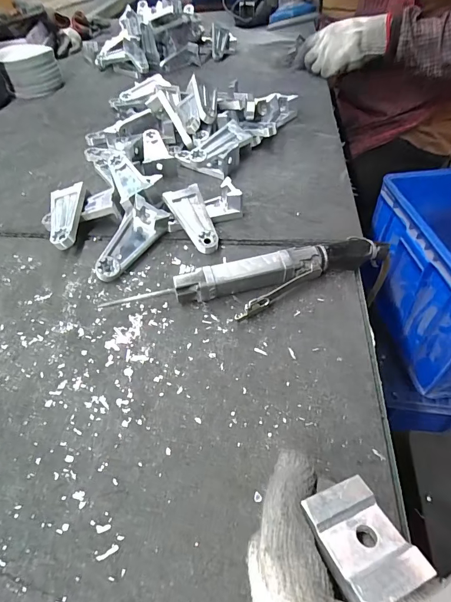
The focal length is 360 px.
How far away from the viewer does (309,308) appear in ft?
1.131

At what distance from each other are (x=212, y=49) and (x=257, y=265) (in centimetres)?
78.8

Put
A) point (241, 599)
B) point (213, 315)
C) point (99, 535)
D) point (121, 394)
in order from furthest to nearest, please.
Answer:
1. point (213, 315)
2. point (121, 394)
3. point (99, 535)
4. point (241, 599)

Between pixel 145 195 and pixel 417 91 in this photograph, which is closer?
pixel 145 195

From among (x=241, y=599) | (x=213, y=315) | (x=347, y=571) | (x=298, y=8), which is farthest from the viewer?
(x=298, y=8)

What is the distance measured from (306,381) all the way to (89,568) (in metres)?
0.195

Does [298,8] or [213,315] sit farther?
[298,8]

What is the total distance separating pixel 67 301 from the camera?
0.364 meters

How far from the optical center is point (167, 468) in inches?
10.07

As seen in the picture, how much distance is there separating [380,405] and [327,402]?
4.1 cm

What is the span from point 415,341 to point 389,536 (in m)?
0.697

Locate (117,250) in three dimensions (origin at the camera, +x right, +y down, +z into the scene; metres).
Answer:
(-0.117, -0.055, 0.387)

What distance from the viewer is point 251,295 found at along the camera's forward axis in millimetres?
362

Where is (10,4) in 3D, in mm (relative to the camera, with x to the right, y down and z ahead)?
(-601, -827, 987)

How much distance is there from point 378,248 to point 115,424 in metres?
0.309

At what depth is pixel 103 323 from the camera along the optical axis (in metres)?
0.343

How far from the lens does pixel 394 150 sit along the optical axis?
868mm

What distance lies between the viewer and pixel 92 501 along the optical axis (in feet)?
0.799

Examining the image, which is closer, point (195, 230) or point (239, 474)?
point (239, 474)

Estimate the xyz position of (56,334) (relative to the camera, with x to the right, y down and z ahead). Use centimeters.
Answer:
(-16.0, 3.2, 33.6)

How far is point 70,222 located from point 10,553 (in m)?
0.310

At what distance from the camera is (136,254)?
0.390 m

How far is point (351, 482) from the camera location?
16.9cm
